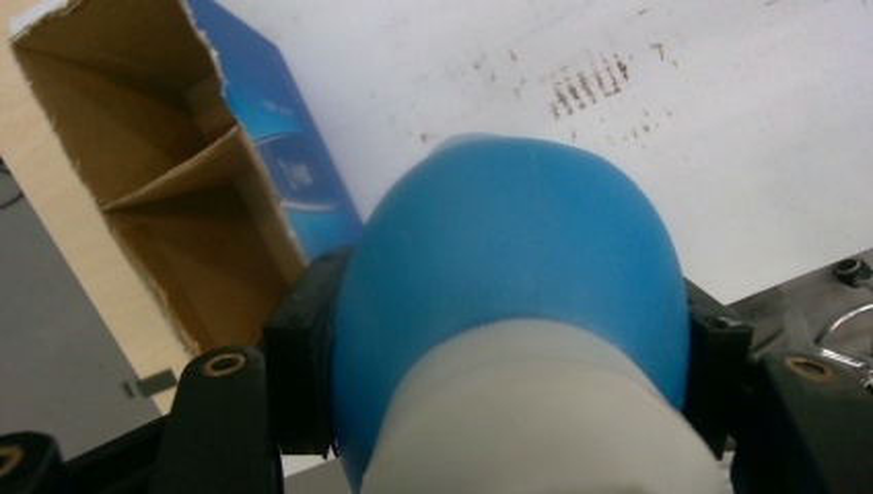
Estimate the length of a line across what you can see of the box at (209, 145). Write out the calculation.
Actual size ≈ 16.6 cm
Edge pixels: (94, 200), (300, 102)
Size in the image = √((300 − 94)² + (200 − 102)²) = 228 px
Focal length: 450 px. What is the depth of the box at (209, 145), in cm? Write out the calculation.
Depth = focal length × actual size ÷ size in the image = 450 × 16.6 ÷ 228 = 32.8 cm
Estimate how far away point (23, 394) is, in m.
1.23
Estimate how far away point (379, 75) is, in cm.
39.2
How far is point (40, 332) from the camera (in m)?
1.19
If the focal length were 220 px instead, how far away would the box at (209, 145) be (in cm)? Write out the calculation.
Depth = focal length × actual size ÷ size in the image = 220 × 16.6 ÷ 228 = 16.0 cm
